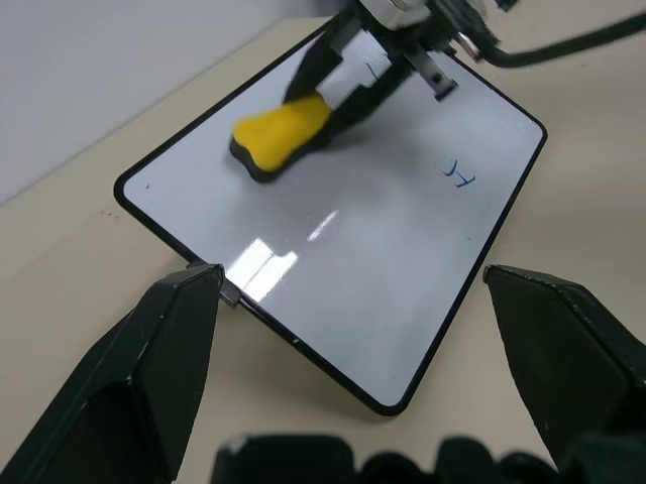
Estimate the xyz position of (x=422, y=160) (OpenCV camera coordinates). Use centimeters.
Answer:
(6.8, -5.7, 27.4)

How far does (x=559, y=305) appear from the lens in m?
0.073

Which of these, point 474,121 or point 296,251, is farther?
point 474,121

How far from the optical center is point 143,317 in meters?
0.068

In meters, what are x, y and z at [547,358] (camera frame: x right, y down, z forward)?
(0.044, 0.022, 0.077)

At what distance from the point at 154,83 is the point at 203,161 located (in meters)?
0.293

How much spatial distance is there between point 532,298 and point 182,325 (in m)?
0.070

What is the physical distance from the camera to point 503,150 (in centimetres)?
30.1

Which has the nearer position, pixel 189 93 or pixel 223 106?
pixel 223 106

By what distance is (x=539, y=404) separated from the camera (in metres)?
0.079

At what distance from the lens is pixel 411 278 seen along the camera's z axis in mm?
239

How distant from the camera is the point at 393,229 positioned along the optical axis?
0.249 meters

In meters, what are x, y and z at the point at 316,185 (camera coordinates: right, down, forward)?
(-0.004, -0.035, 0.241)

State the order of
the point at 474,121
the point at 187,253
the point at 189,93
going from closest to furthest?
the point at 187,253 → the point at 474,121 → the point at 189,93

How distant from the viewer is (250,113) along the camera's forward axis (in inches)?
9.47

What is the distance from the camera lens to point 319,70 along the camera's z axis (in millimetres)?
233

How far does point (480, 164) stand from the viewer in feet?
0.945

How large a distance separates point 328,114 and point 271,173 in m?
0.054

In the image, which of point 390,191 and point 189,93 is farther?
point 189,93

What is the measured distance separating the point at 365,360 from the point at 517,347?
0.434 feet

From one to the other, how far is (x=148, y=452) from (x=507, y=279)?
8.2 cm

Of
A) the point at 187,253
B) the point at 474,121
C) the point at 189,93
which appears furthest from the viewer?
the point at 189,93

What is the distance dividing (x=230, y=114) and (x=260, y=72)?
4.1 centimetres
